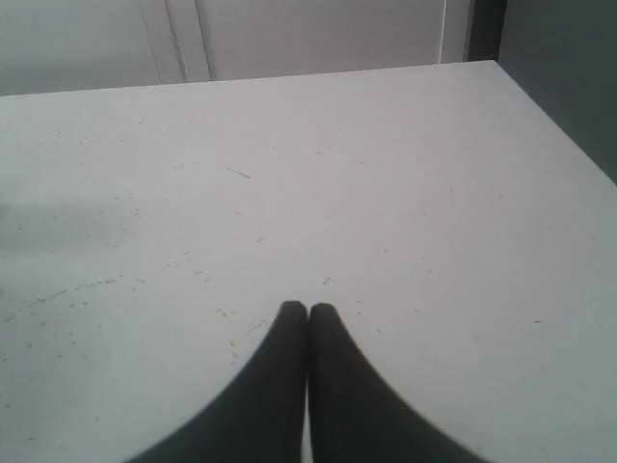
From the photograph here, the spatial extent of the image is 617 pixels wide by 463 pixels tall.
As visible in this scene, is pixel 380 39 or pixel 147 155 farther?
pixel 380 39

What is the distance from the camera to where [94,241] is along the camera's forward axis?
0.42 metres

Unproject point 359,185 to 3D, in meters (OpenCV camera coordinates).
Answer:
(0.050, -0.025, 0.458)

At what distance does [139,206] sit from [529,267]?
34.2 centimetres

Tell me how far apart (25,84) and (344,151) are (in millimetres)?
970

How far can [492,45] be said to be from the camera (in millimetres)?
1044

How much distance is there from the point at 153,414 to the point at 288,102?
44.6cm

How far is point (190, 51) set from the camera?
42.28 inches

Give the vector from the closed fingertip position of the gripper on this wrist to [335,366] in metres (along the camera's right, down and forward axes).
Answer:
(0.006, -0.004, -0.034)

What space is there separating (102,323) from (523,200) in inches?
14.05

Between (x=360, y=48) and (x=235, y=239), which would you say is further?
(x=360, y=48)

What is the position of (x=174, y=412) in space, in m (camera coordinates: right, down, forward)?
(-0.077, 0.117, 0.279)

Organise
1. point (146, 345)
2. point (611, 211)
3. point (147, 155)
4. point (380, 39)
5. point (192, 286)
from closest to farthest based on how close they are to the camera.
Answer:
1. point (146, 345)
2. point (192, 286)
3. point (611, 211)
4. point (147, 155)
5. point (380, 39)

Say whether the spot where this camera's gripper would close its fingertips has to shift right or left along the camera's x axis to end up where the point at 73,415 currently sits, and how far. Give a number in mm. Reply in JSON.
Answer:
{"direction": "left", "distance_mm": 137}

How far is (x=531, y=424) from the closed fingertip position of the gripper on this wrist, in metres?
0.20

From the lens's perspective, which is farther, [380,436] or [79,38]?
[79,38]

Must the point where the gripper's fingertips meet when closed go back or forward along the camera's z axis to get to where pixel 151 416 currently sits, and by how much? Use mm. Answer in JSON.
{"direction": "forward", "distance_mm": 158}

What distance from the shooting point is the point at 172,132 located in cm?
58.2

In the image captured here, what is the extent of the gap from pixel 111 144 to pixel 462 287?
432mm

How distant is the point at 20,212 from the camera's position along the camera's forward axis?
461mm

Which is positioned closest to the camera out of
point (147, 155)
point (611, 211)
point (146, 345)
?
point (146, 345)

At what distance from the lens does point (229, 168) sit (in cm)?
50.3

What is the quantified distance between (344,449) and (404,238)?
336 millimetres

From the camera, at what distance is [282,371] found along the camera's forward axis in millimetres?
83

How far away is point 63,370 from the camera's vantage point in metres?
0.31

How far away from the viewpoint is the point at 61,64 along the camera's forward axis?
1.10 meters

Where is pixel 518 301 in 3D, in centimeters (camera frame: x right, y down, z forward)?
(14.5, 6.2, 32.8)
